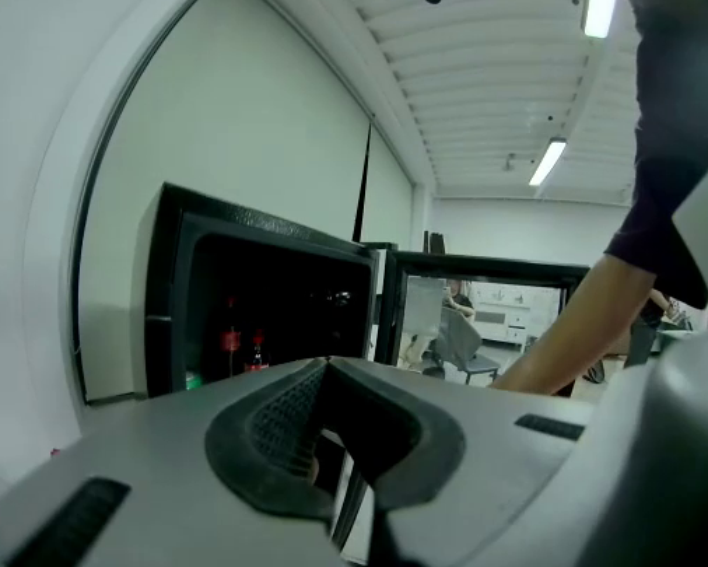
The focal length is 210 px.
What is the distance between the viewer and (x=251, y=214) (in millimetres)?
192

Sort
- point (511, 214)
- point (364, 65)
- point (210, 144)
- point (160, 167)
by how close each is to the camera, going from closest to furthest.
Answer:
point (160, 167), point (210, 144), point (364, 65), point (511, 214)

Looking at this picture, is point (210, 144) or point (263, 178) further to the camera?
point (263, 178)

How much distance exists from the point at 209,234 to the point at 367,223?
1.967 meters

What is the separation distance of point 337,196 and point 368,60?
1.255 metres

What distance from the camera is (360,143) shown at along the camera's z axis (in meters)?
1.727

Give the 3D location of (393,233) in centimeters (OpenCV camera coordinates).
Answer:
(54.7, -67.0, 278.8)

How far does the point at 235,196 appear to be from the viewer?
797 mm

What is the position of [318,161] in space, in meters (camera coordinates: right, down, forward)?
(-0.228, -0.819, 1.261)

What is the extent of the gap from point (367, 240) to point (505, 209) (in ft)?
12.054

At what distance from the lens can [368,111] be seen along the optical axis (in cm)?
173.2

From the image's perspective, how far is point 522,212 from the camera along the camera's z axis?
3661 mm

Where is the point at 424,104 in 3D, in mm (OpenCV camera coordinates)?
(889, -2032, 1903)

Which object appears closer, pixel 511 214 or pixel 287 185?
pixel 287 185

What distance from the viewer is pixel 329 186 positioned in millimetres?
1416

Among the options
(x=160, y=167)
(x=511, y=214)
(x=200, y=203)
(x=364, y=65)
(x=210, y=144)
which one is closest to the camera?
(x=200, y=203)

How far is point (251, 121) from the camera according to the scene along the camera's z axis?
0.759 meters

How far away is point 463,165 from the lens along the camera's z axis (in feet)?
10.542

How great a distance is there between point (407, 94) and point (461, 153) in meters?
1.528

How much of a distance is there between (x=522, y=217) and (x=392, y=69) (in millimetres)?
3854

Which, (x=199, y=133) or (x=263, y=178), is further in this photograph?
(x=263, y=178)

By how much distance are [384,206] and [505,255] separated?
3.084 meters

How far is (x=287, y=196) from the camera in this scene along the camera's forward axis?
1087 millimetres
